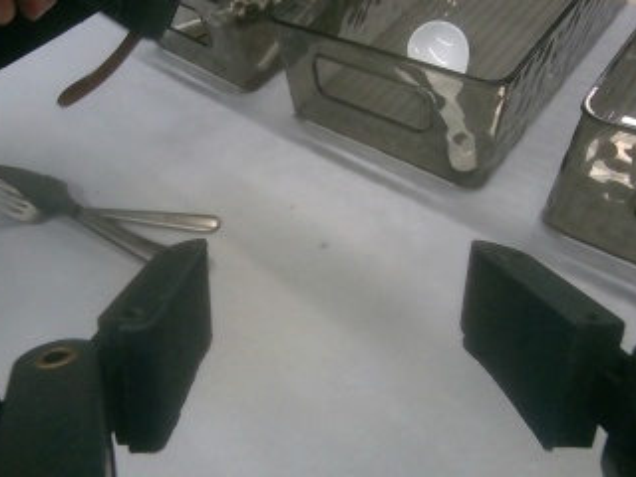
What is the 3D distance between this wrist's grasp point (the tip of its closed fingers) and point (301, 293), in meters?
0.131

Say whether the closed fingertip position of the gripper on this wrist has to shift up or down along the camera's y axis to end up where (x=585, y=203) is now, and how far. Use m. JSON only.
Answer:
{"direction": "up", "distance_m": 0.023}

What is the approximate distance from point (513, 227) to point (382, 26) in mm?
216

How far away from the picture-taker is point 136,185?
12.21 inches

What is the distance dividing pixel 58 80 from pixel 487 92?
40.3 cm

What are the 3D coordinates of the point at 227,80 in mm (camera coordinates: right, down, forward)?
(-77, -135, 364)

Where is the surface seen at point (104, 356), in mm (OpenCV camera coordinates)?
(-34, 19, 66)

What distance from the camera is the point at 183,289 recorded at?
3.17 inches

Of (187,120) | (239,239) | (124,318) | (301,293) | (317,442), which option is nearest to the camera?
(124,318)

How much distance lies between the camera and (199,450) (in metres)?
0.200

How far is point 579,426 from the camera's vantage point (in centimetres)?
7.4

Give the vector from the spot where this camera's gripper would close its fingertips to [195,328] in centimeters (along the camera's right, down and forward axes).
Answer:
(-2.9, 1.2, -2.5)

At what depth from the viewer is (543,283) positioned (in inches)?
3.21

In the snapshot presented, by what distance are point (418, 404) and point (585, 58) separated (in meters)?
0.278

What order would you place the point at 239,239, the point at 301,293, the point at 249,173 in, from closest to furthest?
the point at 301,293 < the point at 239,239 < the point at 249,173

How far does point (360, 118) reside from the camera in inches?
10.96

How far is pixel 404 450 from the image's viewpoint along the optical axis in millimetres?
189

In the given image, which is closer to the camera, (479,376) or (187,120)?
(479,376)

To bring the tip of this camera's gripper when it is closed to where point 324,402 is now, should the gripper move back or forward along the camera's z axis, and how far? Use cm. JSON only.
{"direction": "forward", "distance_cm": 9.2}

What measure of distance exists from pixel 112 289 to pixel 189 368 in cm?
20.3

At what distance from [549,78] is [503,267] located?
22.7 centimetres

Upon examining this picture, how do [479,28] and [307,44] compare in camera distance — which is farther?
[479,28]

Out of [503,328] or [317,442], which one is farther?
[317,442]

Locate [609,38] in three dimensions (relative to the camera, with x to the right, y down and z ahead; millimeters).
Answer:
(214, -147, 326)

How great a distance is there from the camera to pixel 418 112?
0.283 metres

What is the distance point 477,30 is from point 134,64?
0.311m

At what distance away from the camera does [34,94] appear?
0.403 metres
